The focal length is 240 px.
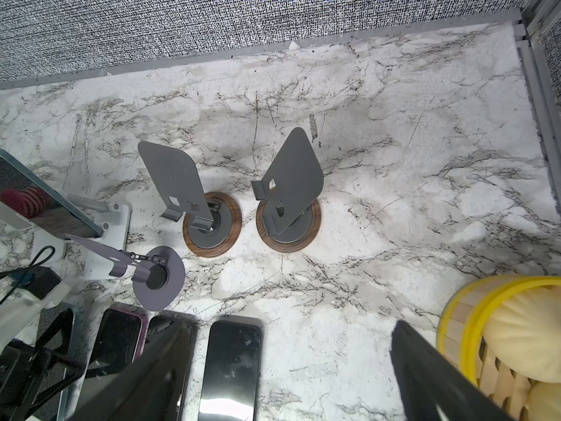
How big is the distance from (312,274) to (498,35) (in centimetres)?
43.1

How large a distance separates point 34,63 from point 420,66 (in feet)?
2.63

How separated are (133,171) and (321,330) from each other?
398 mm

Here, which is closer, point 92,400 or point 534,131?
point 92,400

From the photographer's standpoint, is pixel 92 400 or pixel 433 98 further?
pixel 433 98

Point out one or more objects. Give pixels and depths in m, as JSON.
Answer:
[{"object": "white phone stand", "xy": [107, 225], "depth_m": 0.371}]

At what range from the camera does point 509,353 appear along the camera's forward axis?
0.21 meters

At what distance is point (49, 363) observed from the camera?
31.2cm

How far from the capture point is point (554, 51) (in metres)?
0.34

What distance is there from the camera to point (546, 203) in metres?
0.27

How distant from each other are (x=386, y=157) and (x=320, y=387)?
0.29 meters

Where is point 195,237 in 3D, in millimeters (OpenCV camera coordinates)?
(-126, 37, 358)

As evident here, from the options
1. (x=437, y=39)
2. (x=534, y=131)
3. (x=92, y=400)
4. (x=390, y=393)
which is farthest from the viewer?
(x=437, y=39)

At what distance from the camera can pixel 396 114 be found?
34.1 cm

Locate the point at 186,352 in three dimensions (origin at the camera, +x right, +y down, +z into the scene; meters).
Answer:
(-0.038, 0.053, 0.098)

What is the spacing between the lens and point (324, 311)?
302 millimetres

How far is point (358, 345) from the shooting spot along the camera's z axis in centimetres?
28.4

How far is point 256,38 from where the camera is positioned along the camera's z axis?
17.45 inches
